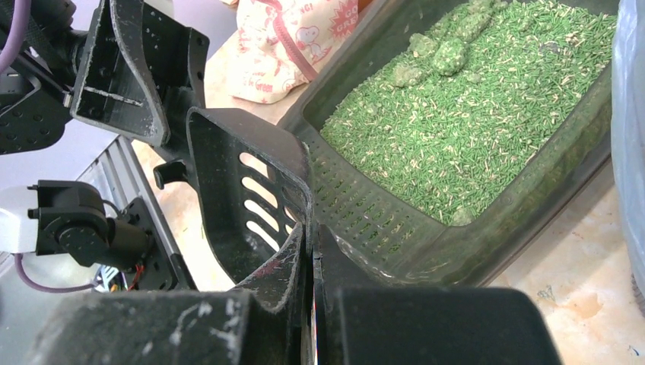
### At what distance from the camera does the surface at column 141, row 147 appear?
(a) 42.0 cm
(b) 61.8 cm
(c) 91.0 cm
(b)

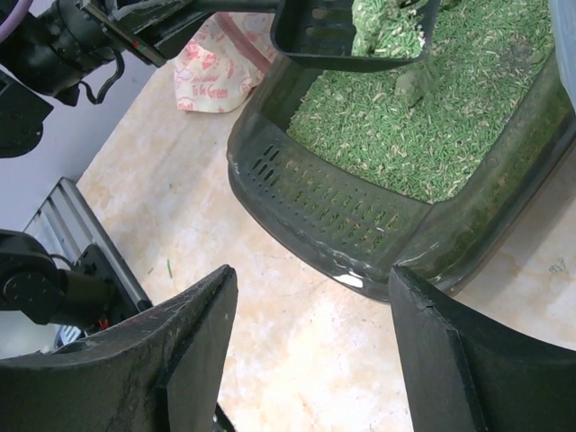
### At what distance from the camera does the surface at column 328, row 298 appear?
(a) 34.0 cm
(b) 57.8 cm
(a)

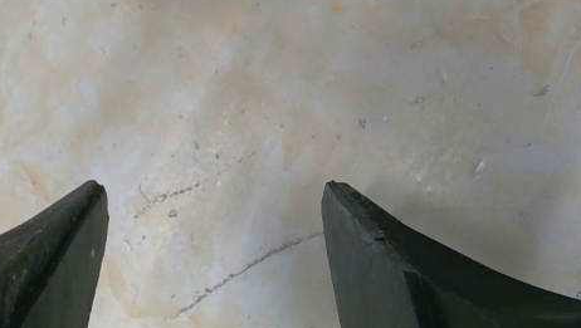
### At what distance from the camera does the surface at column 366, row 82 appear?
(a) 17.5 cm
(b) 9.7 cm
(c) 31.4 cm
(a)

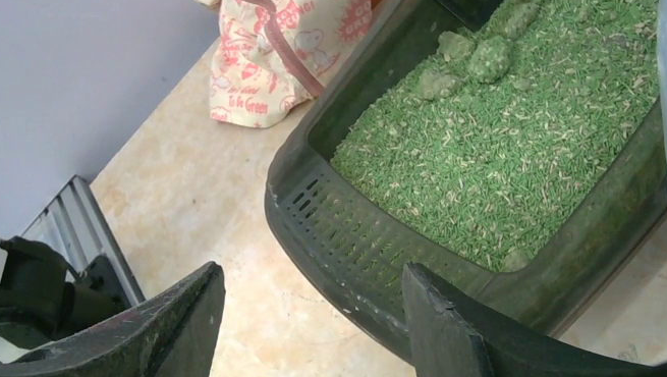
### At what distance from the camera does the surface at column 460, row 342 appear?
(a) 8.9 cm
(b) 2.4 cm
(c) 4.6 cm
(a)

